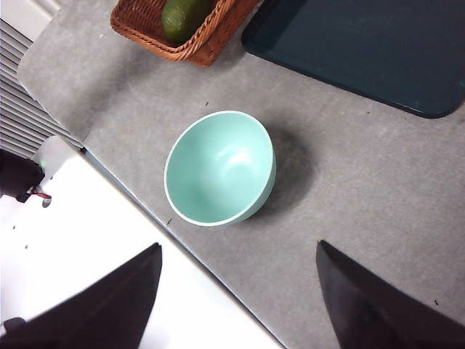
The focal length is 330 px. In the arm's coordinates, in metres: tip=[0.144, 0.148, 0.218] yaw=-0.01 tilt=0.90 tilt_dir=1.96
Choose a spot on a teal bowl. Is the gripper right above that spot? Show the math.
Teal bowl: pixel (219, 167)
Going straight down, the gripper lands at: (340, 295)
Error right in the image ≈ -0.116 m
Error up in the image ≈ 0.141 m
Image right, in the arm's axes = (cos(yaw), sin(yaw)) = (cos(-0.01), sin(-0.01)) = (1.000, -0.010)
Image up, in the arm's axes = (-sin(yaw), cos(yaw)) = (0.010, 1.000)
Move = error right × image right + error up × image up = -0.116 × (1.000, -0.010) + 0.141 × (0.010, 1.000) = (-0.115, 0.142) m
Target = tip + move = (0.144, 0.148) + (-0.115, 0.142) = (0.029, 0.290) m
Distance to move = √((-0.115)² + 0.142²) = 0.183 m
Lined up (within 0.02 m)? 0.183 ≥ 0.02, so no
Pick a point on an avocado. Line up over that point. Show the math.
Avocado: pixel (182, 16)
Going straight down, the gripper lands at: (340, 295)
Error right in the image ≈ -0.146 m
Error up in the image ≈ 0.343 m
Image right, in the arm's axes = (cos(yaw), sin(yaw)) = (cos(-0.01), sin(-0.01)) = (1.000, -0.010)
Image up, in the arm's axes = (-sin(yaw), cos(yaw)) = (0.010, 1.000)
Move = error right × image right + error up × image up = -0.146 × (1.000, -0.010) + 0.343 × (0.010, 1.000) = (-0.143, 0.344) m
Target = tip + move = (0.144, 0.148) + (-0.143, 0.344) = (0.001, 0.492) m
Distance to move = √((-0.143)² + 0.344²) = 0.373 m
Lined up to begin with (within 0.02 m)? 0.373 ≥ 0.02, so no
